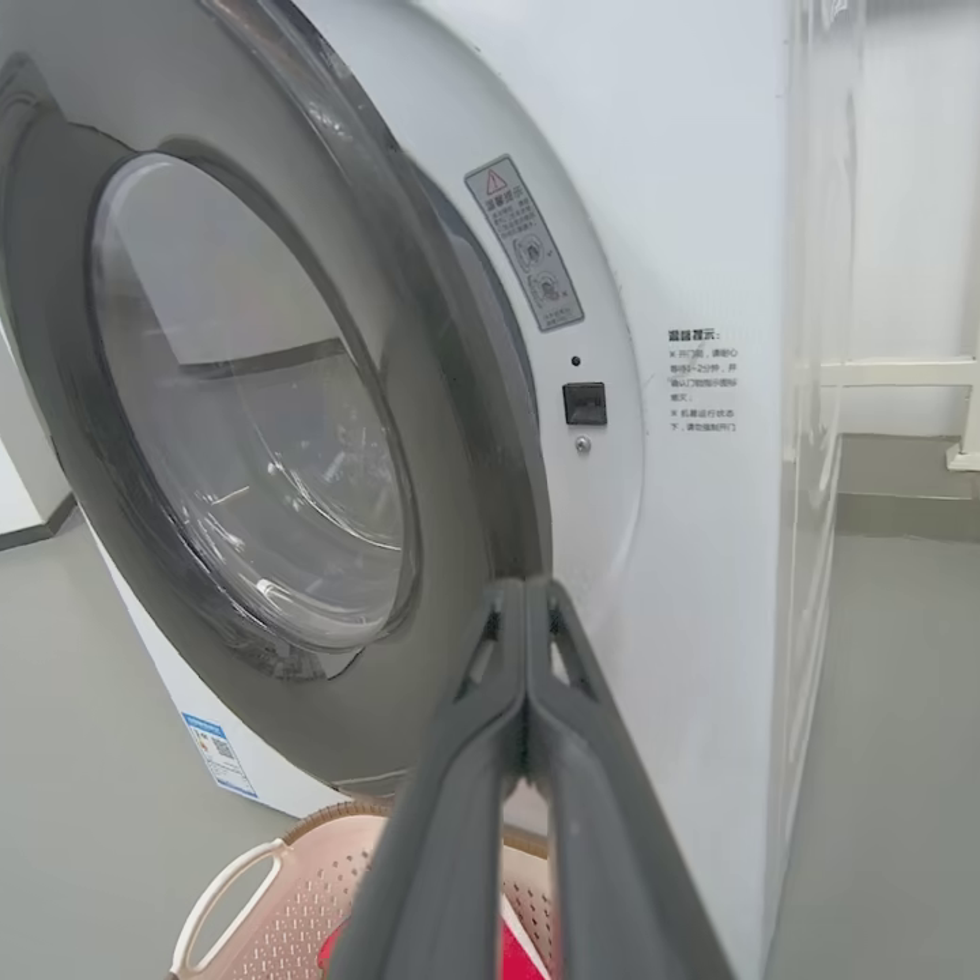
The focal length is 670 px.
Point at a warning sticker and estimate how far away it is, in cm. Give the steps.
Pixel: (526, 244)
Endpoints: (486, 165), (567, 325)
Apparent size = sqrt((567 - 486)**2 + (325 - 165)**2) = 179 px
Physical size ~ 7.9 cm
Depth = focal length * physical size / apparent size = 670 * 7.9 / 179 = 29.6 cm
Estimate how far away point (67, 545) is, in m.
1.492
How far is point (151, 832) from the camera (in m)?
0.706
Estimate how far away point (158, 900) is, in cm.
62.6
